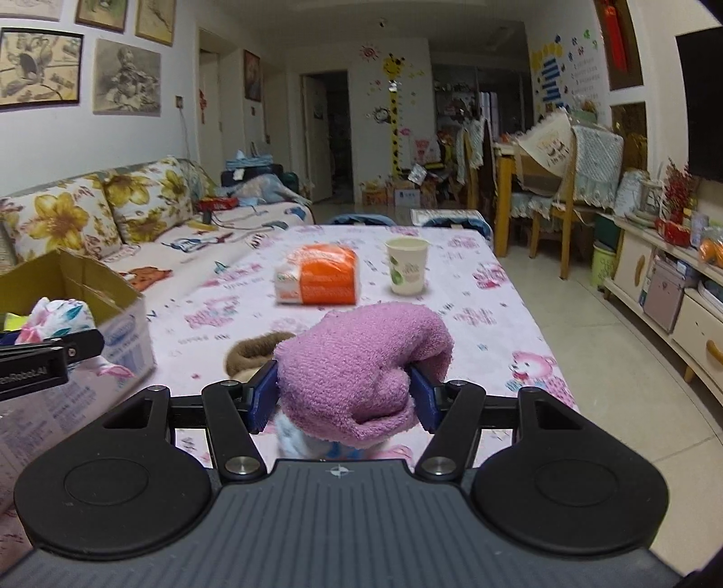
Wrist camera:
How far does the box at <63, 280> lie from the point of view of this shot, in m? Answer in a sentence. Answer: The estimated depth of the box at <63, 280> from the camera is 0.285 meters.
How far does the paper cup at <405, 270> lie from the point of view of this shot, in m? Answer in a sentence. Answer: The estimated depth of the paper cup at <405, 270> from the camera is 0.388 meters.
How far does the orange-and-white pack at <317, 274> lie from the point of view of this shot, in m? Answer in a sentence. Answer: The estimated depth of the orange-and-white pack at <317, 274> from the camera is 0.371 meters.
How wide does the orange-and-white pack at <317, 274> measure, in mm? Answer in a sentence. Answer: For the orange-and-white pack at <317, 274>, the width is 95 millimeters.
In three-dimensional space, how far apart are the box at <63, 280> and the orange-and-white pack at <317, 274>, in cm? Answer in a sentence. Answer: The vector from the box at <63, 280> to the orange-and-white pack at <317, 274> has a length of 30.1 centimeters.
